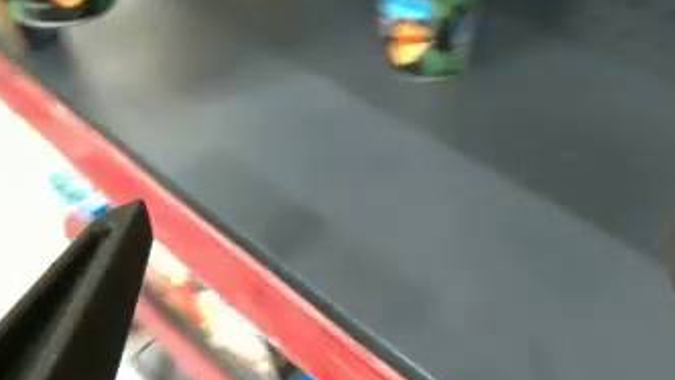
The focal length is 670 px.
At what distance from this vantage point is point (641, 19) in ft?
1.504

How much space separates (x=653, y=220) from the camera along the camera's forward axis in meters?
0.359

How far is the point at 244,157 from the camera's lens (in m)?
0.436

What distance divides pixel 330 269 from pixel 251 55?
0.203 m

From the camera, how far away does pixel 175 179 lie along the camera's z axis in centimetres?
43.2

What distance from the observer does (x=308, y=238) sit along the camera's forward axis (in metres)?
0.387

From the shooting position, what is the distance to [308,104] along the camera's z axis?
18.11 inches

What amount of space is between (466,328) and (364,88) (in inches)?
7.71

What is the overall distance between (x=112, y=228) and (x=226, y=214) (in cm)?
29.8

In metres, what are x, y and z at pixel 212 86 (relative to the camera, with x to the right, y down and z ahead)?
(-0.089, -0.073, 0.485)

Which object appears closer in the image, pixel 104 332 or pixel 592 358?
pixel 104 332

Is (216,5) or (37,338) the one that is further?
(216,5)

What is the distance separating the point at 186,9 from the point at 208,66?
0.078 metres

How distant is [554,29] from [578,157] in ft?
0.403

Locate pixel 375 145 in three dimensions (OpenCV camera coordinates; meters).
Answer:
(0.024, -0.028, 0.427)

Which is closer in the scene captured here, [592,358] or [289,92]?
[592,358]

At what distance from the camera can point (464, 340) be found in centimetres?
33.0

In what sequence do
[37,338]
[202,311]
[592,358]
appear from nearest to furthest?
1. [37,338]
2. [592,358]
3. [202,311]

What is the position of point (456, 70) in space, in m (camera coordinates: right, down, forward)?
(0.082, -0.082, 0.462)

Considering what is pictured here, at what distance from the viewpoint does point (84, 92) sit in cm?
49.9

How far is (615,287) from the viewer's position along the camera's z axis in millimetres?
337

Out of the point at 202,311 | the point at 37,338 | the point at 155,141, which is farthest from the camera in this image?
the point at 202,311

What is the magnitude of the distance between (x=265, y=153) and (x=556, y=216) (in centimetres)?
18.6
